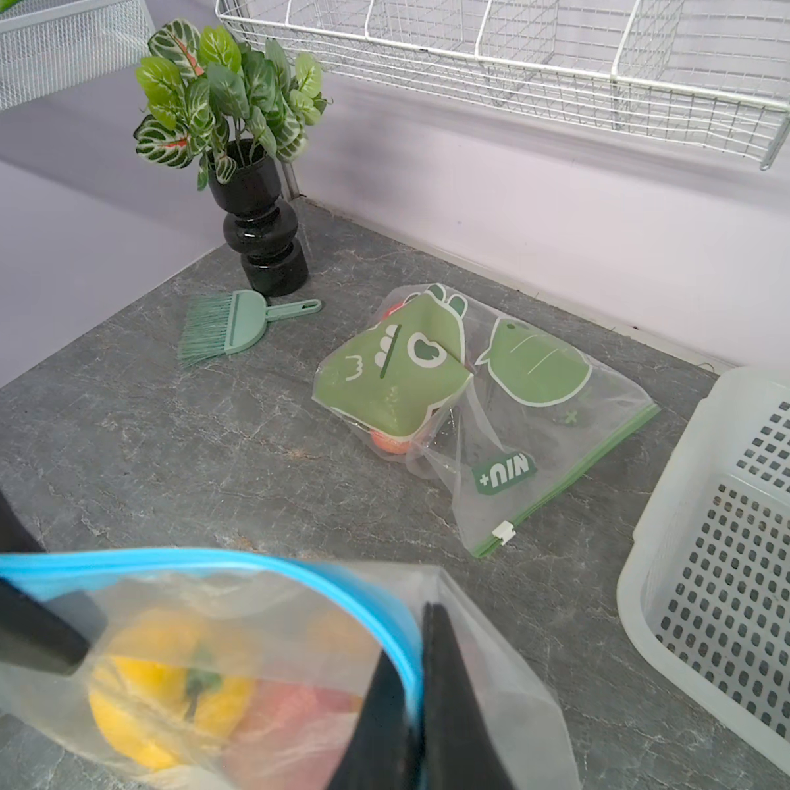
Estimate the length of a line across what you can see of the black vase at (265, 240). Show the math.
Real size ≈ 17.5 cm
Edges: (238, 169), (286, 293)
Apparent size = sqrt((286 - 238)^2 + (293 - 169)^2) = 133 px
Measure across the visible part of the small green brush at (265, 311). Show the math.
Real size ≈ 19.2 cm
Edges: (182, 334), (315, 299)
Apparent size = sqrt((315 - 182)^2 + (334 - 299)^2) = 138 px
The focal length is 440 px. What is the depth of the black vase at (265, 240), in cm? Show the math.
Depth = focal length * real size / apparent size = 440 * 17.5 / 133 = 57.9 cm
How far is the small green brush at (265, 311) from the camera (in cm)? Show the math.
Depth = focal length * real size / apparent size = 440 * 19.2 / 138 = 61.2 cm
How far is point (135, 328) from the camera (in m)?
0.65
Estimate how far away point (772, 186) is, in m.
0.41
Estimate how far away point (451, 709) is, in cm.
6.6
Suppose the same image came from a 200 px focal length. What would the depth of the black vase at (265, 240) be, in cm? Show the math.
Depth = focal length * real size / apparent size = 200 * 17.5 / 133 = 26.3 cm
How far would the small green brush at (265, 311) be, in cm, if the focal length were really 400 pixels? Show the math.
Depth = focal length * real size / apparent size = 400 * 19.2 / 138 = 55.7 cm
